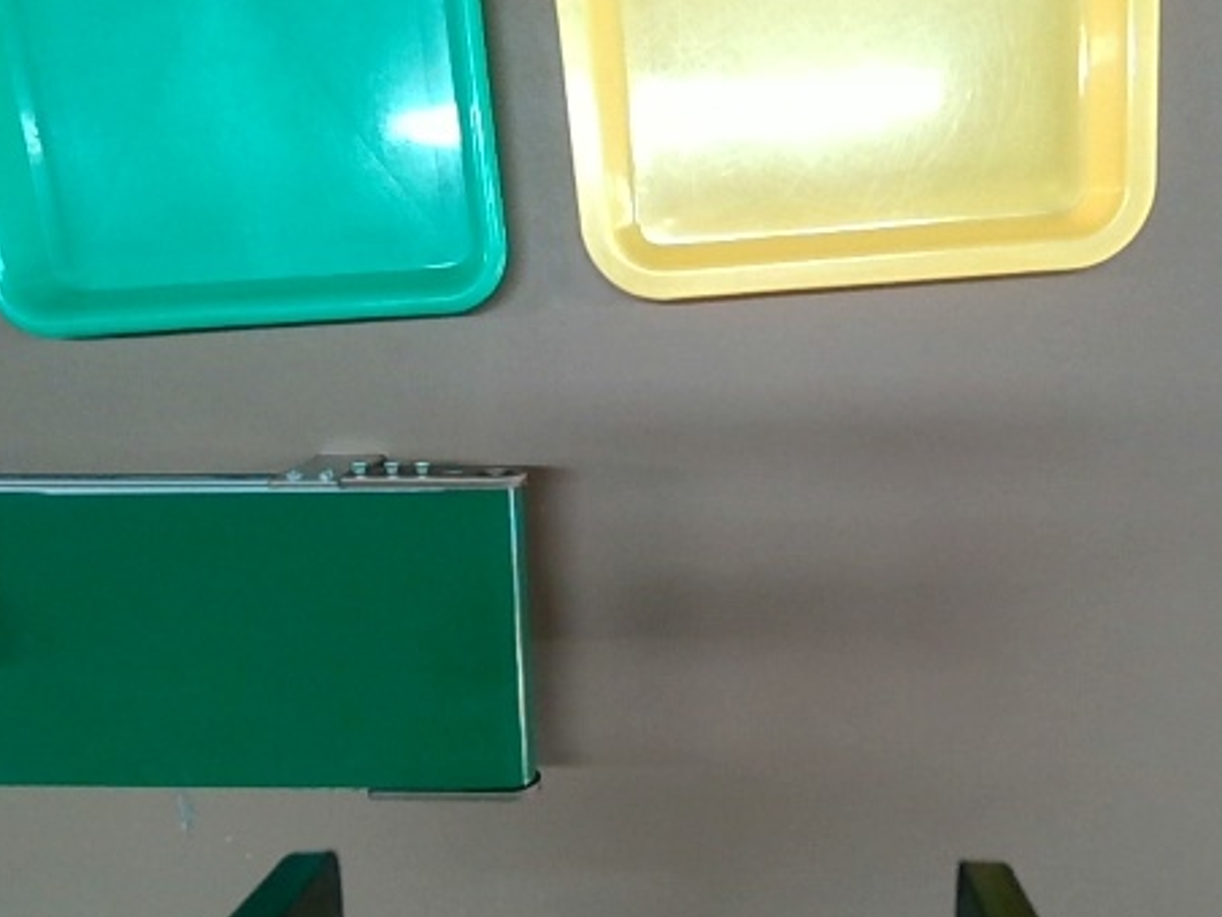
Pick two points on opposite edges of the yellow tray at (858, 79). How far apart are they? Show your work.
Actual size ≈ 27.0 cm
Edge pixels: (566, 75), (1158, 75)
Apparent size = 1158 − 566 = 592 px
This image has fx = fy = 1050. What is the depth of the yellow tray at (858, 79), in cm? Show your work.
Depth = focal length × actual size ÷ apparent size = 1050 × 27.0 ÷ 592 = 47.9 cm
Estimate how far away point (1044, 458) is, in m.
0.532
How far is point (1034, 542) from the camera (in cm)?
54.2
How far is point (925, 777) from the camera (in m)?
0.574
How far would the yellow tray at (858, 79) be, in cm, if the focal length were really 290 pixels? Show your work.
Depth = focal length × actual size ÷ apparent size = 290 × 27.0 ÷ 592 = 13.2 cm
